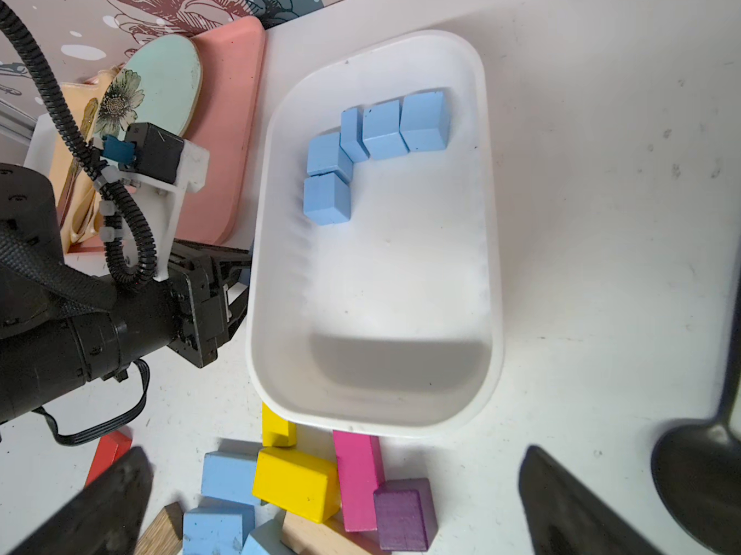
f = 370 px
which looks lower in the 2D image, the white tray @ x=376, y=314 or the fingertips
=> the fingertips
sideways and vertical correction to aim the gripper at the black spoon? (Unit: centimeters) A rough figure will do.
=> 18 right / 8 down
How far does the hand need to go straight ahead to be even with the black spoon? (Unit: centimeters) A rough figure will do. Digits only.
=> 5
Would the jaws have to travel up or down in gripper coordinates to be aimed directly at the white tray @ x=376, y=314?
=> down
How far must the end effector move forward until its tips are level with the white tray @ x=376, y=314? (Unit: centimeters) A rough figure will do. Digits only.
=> 17
